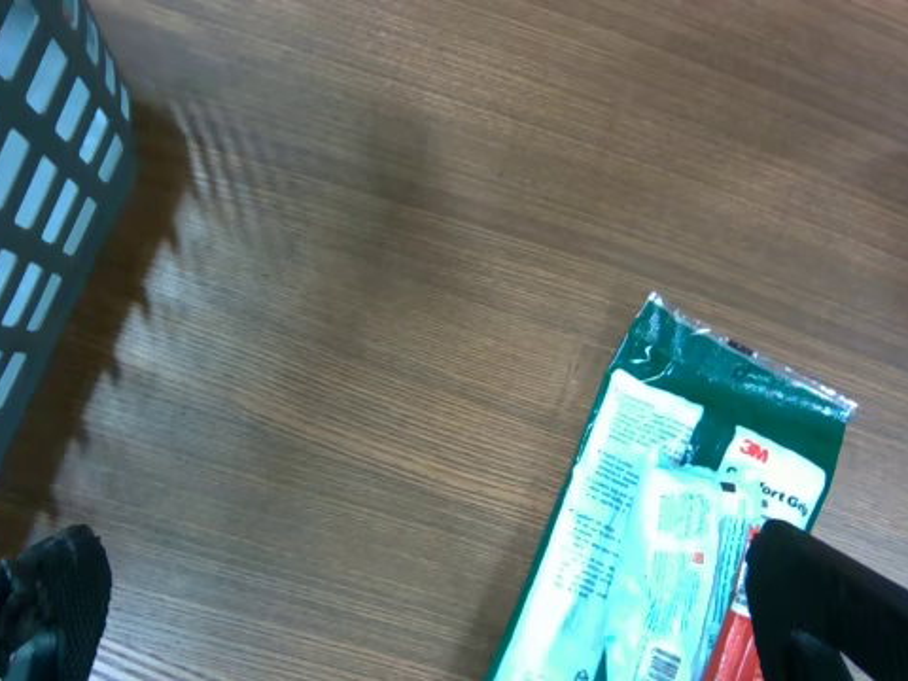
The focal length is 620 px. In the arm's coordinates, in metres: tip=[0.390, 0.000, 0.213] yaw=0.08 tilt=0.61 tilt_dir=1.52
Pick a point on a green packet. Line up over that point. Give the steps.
Green packet: at (702, 405)
Where the gripper would land: (386, 470)
Error right in the image ≈ 0.166 m
Error up in the image ≈ 0.036 m
Image right, in the arm's axes = (cos(yaw), sin(yaw)) = (cos(0.08), sin(0.08)) = (0.997, 0.080)
Image up, in the arm's axes = (-sin(yaw), cos(yaw)) = (-0.080, 0.997)
Move = error right × image right + error up × image up = 0.166 × (0.997, 0.080) + 0.036 × (-0.080, 0.997) = (0.163, 0.049) m
New position = tip + move = (0.390, 0.000) + (0.163, 0.049) = (0.553, 0.049) m
Distance to move = √(0.163² + 0.049²) = 0.170 m
Lined up to begin with (within 0.02 m)? 0.170 ≥ 0.02, so no
